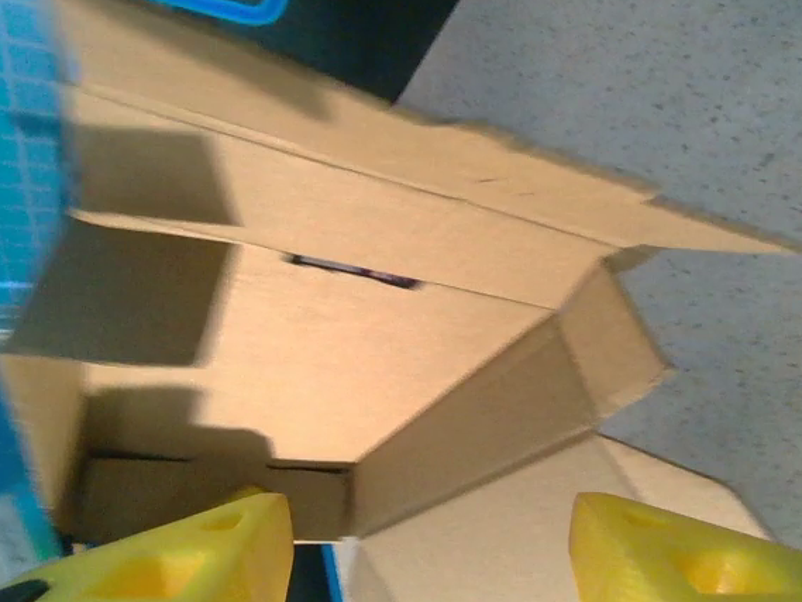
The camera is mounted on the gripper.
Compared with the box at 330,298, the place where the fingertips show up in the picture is lower.
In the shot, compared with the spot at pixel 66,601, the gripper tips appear higher.
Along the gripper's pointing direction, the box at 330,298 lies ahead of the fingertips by 4 inches.
